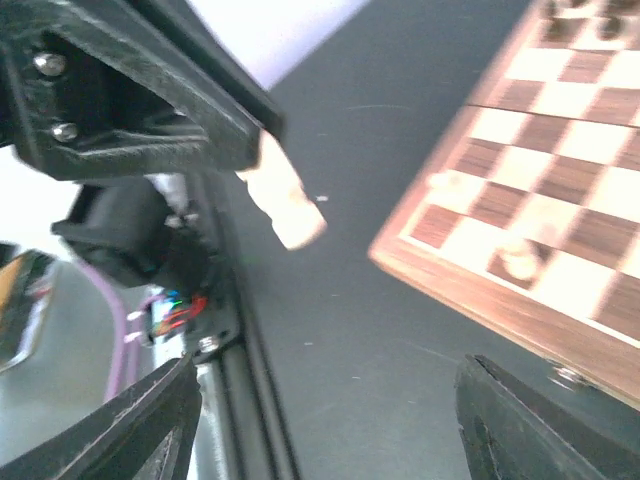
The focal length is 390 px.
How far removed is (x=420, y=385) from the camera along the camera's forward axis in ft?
0.84

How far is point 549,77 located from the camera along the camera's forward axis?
0.907ft

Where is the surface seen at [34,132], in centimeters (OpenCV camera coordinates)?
(-9.0, -3.5, 12.3)

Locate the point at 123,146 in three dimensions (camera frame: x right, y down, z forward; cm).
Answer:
(-6.1, -3.0, 12.3)

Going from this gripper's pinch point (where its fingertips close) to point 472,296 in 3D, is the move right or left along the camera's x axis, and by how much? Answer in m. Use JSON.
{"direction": "right", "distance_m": 0.093}

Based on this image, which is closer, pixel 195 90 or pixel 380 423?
pixel 195 90

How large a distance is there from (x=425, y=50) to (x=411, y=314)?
0.28 meters

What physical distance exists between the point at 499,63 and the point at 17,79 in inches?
12.50

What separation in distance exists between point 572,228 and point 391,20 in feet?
1.17

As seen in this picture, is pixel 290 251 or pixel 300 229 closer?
pixel 300 229

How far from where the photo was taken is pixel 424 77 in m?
0.39

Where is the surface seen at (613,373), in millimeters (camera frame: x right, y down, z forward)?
(142, 63, 185)

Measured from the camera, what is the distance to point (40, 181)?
1.045 feet

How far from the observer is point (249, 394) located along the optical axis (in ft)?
1.08

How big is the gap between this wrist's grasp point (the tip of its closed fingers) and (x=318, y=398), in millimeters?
215

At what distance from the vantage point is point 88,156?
0.12 metres

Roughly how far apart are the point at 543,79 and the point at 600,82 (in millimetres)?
36

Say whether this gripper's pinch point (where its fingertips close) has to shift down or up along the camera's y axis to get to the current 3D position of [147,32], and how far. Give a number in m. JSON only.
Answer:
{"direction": "up", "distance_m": 0.090}

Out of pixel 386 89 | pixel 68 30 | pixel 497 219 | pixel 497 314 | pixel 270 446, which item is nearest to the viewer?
pixel 68 30

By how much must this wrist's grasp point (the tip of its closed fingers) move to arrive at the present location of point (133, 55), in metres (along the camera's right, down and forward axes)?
(-0.051, -0.083, 0.008)

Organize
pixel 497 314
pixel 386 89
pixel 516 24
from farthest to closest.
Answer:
pixel 386 89, pixel 516 24, pixel 497 314

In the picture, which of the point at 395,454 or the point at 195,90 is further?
the point at 395,454

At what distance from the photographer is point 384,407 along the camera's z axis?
0.862ft

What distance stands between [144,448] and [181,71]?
90 millimetres

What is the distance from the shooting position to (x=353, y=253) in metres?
0.34

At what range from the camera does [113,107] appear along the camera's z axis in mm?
138
